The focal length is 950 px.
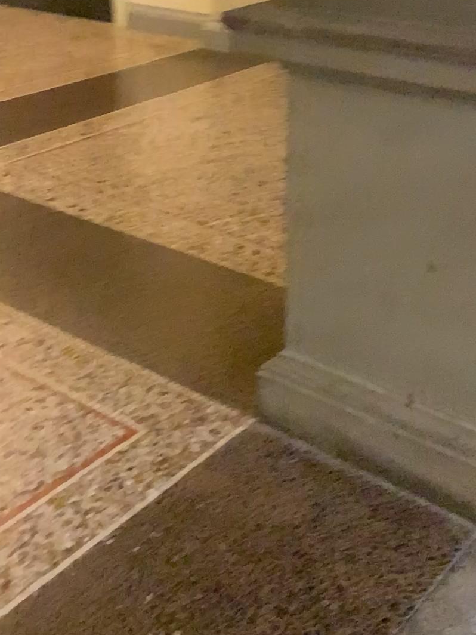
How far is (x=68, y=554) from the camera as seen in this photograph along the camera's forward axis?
178cm

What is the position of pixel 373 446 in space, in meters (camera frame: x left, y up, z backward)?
(-0.27, -0.26, -1.92)

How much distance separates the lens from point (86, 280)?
2740 millimetres

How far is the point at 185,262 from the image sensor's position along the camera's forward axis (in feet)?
9.33

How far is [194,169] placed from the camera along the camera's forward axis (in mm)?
3586

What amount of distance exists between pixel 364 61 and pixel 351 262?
1.44 ft

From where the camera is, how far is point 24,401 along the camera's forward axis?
221 cm

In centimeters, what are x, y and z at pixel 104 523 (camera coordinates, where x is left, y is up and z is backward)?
(26, -39, -186)

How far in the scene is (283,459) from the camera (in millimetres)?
2023

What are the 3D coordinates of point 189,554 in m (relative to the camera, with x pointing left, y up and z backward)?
(0.09, -0.43, -1.78)

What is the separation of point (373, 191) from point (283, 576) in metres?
0.71

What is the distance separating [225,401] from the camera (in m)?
2.22

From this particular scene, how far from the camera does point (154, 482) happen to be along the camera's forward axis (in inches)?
77.2

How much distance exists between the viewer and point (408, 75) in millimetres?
1491

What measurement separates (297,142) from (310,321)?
383mm
